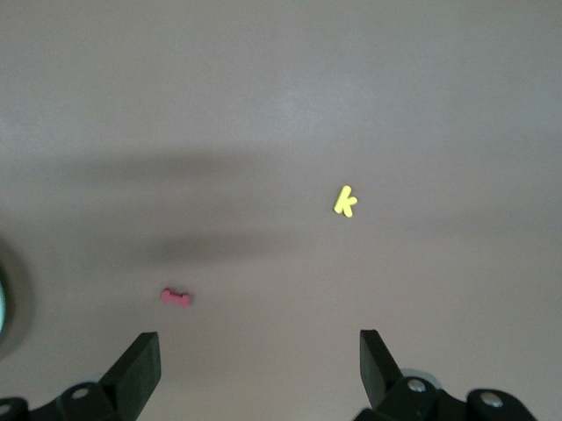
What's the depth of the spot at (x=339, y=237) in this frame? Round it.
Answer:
16 inches.
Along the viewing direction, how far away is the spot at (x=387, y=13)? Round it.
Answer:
14 inches.
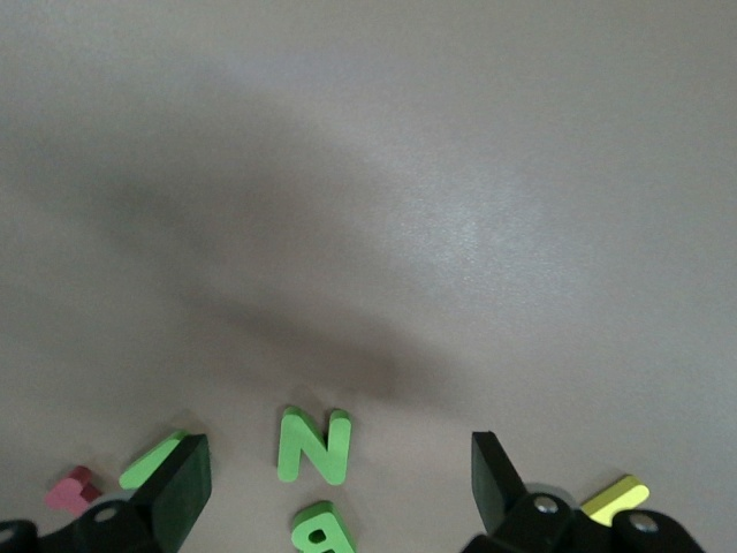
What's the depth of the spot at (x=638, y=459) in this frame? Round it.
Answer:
8 inches.
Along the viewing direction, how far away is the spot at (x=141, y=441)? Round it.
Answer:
7 inches.
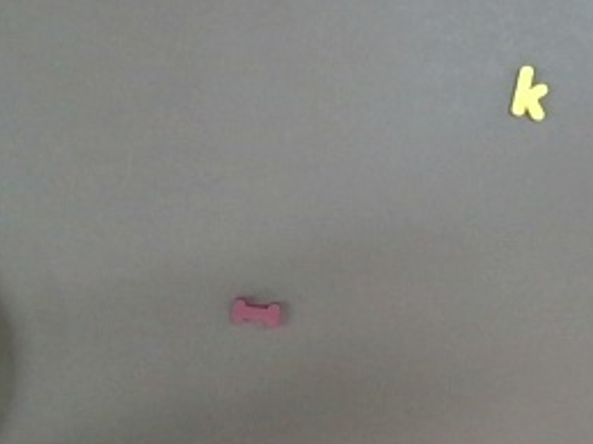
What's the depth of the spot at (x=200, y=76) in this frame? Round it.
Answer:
24 inches.
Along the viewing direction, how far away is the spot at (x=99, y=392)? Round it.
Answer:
25 inches.
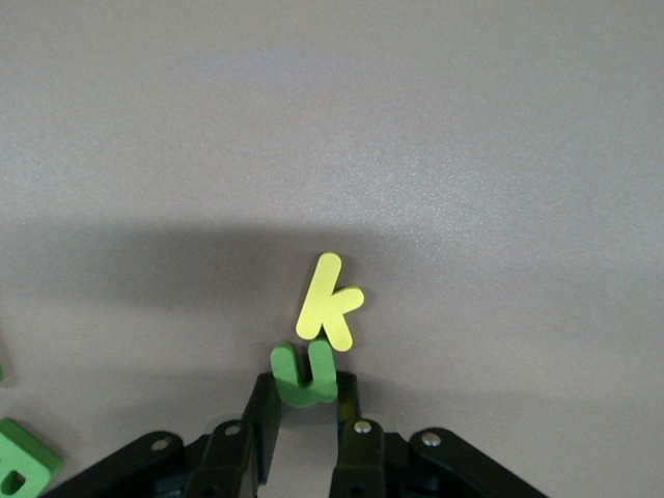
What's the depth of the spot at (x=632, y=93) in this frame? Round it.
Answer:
6 inches.
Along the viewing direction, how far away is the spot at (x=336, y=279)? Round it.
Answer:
6 inches.
